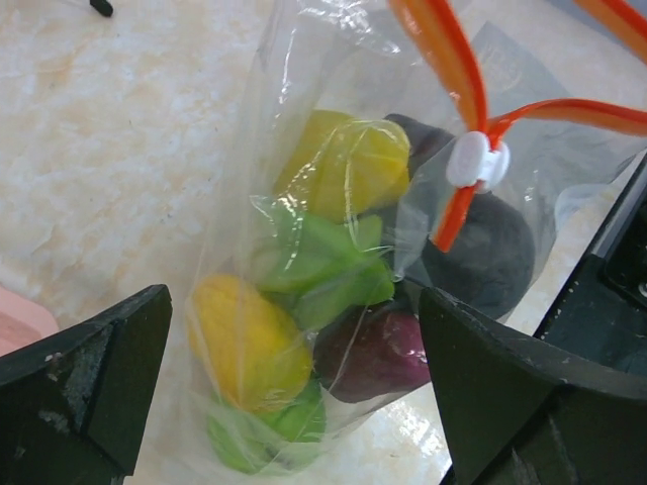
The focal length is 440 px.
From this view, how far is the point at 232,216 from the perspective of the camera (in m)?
0.332

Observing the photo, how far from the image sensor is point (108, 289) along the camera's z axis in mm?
294

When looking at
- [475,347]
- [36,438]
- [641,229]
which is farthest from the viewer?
[641,229]

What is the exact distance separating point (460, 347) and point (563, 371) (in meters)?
0.034

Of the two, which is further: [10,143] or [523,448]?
[10,143]

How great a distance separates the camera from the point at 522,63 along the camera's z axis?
0.512m

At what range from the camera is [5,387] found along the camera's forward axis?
2.50 inches

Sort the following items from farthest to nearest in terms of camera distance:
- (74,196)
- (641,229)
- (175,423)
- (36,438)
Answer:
1. (641,229)
2. (74,196)
3. (175,423)
4. (36,438)

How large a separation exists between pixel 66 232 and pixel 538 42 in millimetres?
555

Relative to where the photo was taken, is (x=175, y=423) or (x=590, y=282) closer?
(x=175, y=423)

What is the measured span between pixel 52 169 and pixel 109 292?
0.390ft

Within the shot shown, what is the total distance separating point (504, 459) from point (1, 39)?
0.500 m

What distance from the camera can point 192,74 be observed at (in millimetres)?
406

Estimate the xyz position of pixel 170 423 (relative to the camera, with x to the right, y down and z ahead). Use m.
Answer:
(-0.095, 0.113, 0.264)

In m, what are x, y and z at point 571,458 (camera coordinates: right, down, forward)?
(0.038, 0.033, 0.070)

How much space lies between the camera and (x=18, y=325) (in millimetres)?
205

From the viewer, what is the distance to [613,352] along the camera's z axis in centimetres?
35.0

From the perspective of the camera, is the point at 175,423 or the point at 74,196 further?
the point at 74,196

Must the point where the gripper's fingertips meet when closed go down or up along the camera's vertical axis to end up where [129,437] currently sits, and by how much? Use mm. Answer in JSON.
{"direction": "down", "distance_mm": 32}

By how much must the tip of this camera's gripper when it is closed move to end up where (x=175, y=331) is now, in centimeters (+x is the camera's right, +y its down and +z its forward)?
(-9.0, 4.2, 14.2)

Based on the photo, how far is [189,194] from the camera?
343 millimetres

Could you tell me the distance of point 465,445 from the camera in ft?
0.367

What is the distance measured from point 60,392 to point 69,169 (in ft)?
1.012

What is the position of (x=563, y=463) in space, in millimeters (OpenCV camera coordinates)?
(38, 35, 72)

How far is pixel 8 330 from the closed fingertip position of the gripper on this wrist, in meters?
0.185

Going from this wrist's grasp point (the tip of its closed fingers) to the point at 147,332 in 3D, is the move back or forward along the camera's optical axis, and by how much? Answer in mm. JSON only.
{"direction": "back", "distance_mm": 24}

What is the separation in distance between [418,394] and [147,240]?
0.735ft
